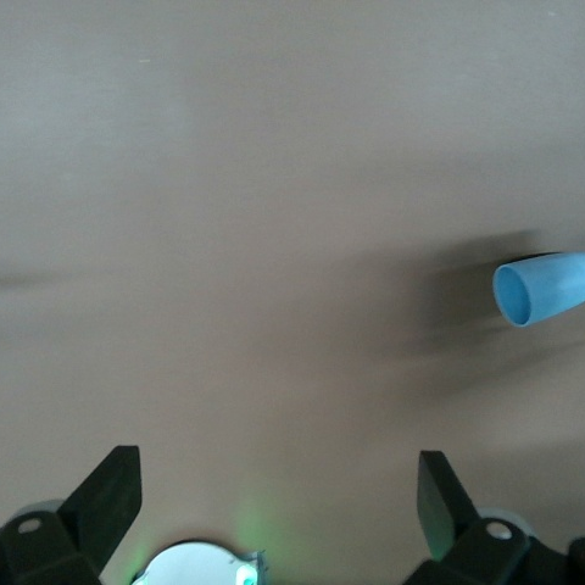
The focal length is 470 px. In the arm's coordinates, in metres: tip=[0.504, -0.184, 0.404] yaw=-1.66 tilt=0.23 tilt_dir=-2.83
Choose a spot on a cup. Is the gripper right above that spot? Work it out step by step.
Cup: pixel (546, 289)
Spot straight below the gripper: (267, 248)
Gap right in the picture ~ 0.299 m
Gap up in the picture ~ -0.041 m
Picture right, in the arm's axes = (cos(yaw), sin(yaw)) = (cos(-1.66), sin(-1.66)) = (-0.089, -0.996)
Picture up, in the arm's axes = (-sin(yaw), cos(yaw)) = (0.996, -0.089)
Move = gap right * picture right + gap up * picture up = 0.299 * (-0.089, -0.996) + (-0.041) * (0.996, -0.089) = (-0.067, -0.294) m
New position = tip + move = (0.504, -0.184) + (-0.067, -0.294) = (0.437, -0.478) m
Length of the move = sqrt((-0.067)**2 + (-0.294)**2) = 0.302 m
Lined up (within 0.02 m)? 0.302 >= 0.02, so no
